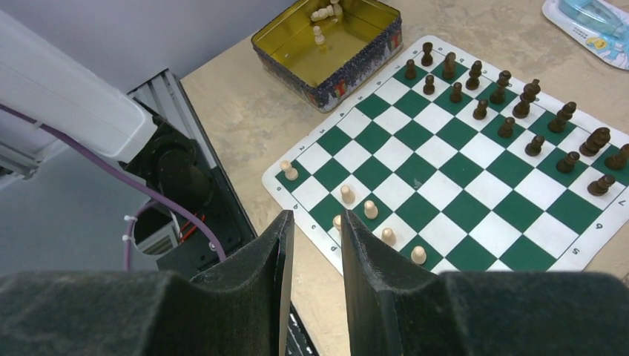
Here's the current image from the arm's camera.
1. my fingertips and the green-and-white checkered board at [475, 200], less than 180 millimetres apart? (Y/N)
N
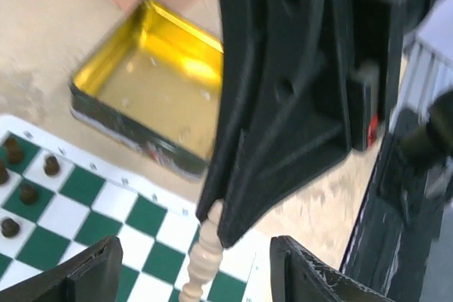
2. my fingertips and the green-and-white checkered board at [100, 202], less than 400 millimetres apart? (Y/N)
Y
